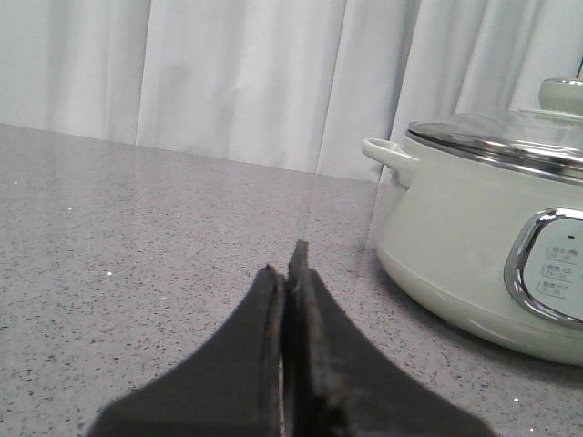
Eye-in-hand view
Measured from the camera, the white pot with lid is 12 in away.
